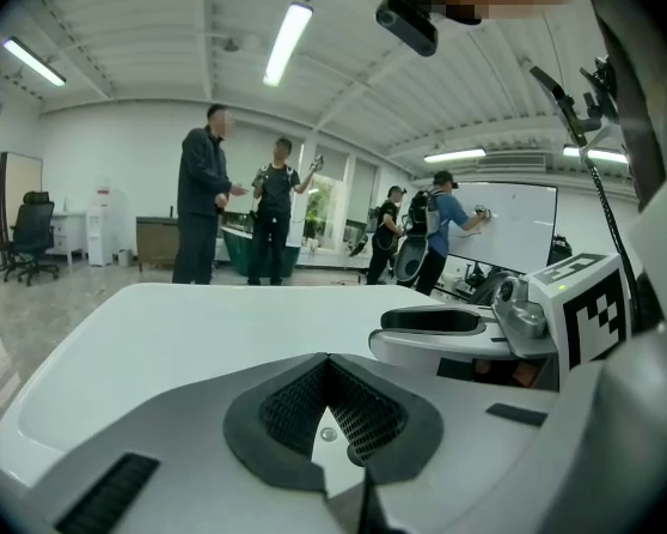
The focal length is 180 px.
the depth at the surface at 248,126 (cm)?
238.8 cm
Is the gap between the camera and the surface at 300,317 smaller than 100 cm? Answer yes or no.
yes
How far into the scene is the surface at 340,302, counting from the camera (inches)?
29.6 in
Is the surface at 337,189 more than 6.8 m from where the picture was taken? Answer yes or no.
no
